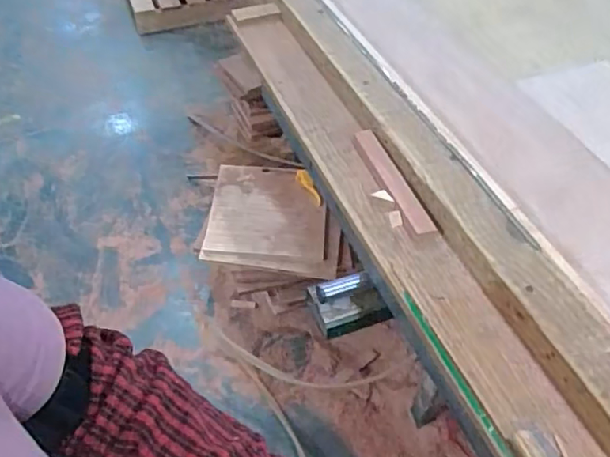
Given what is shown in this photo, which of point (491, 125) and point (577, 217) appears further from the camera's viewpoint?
point (491, 125)

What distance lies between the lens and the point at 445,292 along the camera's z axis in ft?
2.54

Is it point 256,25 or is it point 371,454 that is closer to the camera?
point 256,25

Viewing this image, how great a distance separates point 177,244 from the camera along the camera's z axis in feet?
5.82

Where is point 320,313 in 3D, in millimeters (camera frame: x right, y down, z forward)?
(23, 129, 874)

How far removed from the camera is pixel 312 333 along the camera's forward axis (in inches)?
62.85

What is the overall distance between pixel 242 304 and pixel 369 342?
37.1 centimetres

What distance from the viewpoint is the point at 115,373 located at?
36.3cm

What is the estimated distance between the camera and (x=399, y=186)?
88.3 cm

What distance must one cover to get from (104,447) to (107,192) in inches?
64.96

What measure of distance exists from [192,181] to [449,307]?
1.34m

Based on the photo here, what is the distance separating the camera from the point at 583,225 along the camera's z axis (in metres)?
0.88

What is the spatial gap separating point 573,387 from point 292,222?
99.3 cm

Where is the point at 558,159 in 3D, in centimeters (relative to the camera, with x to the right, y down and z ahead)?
(41.4, -11.3, 97.1)

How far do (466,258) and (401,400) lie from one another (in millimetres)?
769

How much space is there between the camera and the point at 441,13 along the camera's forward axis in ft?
4.30

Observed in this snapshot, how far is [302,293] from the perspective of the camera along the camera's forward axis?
1579 mm

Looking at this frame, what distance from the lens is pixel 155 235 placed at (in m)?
1.80

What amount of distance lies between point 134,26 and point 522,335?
2.27 m

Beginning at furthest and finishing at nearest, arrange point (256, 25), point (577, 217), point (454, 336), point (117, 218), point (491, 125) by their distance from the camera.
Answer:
point (117, 218) → point (256, 25) → point (491, 125) → point (577, 217) → point (454, 336)

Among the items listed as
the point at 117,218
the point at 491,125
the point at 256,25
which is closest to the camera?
the point at 491,125

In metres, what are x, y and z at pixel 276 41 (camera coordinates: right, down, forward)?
(-0.058, -0.381, 1.170)

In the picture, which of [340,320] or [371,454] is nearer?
[340,320]
